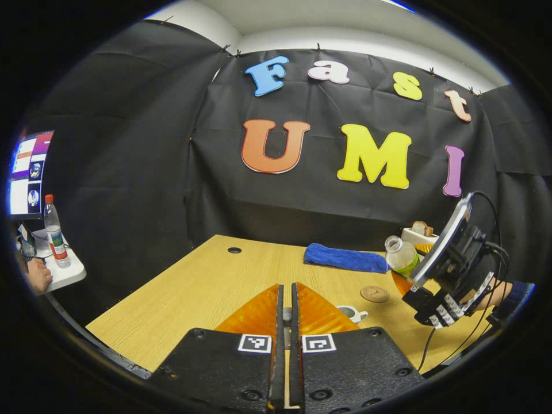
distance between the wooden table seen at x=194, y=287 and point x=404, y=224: 83.7 cm
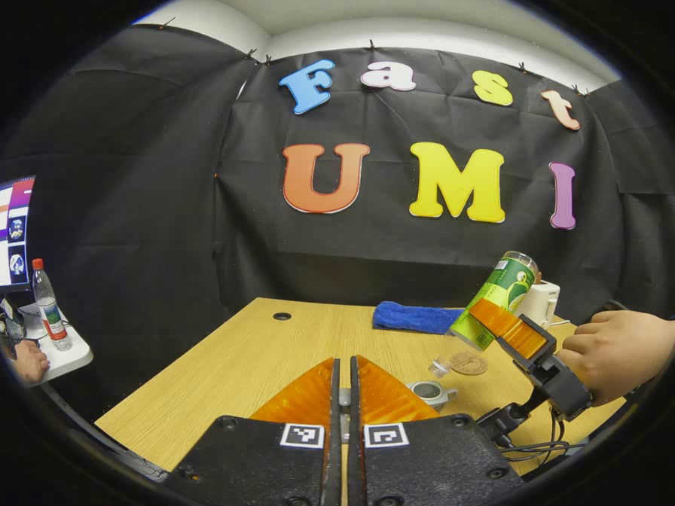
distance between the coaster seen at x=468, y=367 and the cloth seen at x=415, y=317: 24.6 cm
